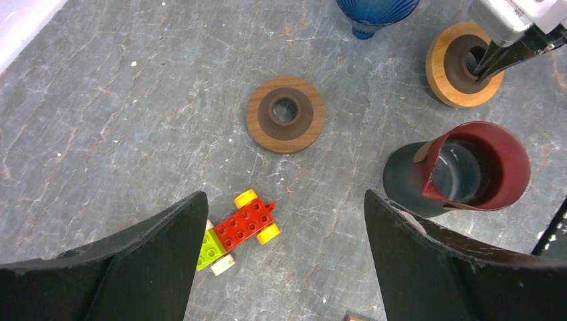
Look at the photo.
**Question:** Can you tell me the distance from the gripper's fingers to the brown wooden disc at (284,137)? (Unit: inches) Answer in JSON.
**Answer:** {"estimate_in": 8.4}

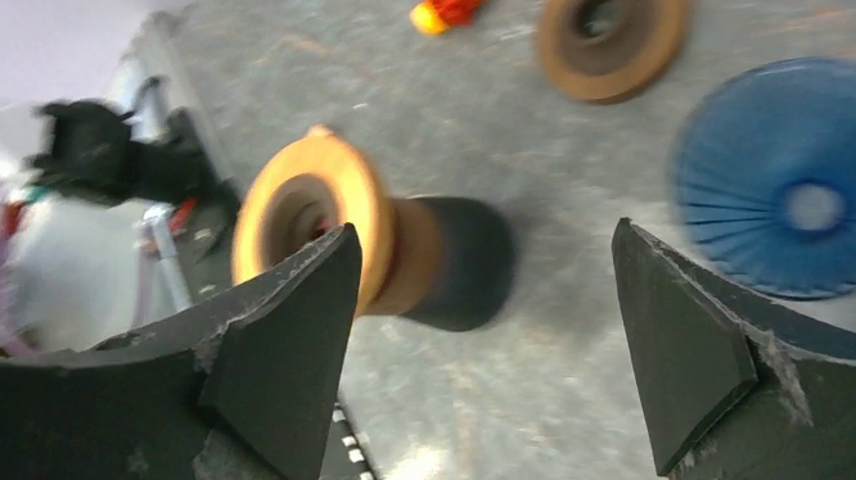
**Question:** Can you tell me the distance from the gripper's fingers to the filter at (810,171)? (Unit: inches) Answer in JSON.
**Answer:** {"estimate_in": 7.8}

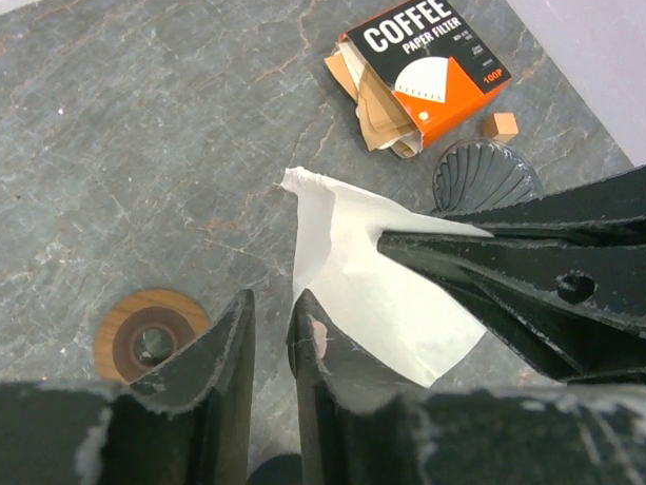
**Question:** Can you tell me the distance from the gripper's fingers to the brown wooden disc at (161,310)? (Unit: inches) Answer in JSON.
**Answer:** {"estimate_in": 10.6}

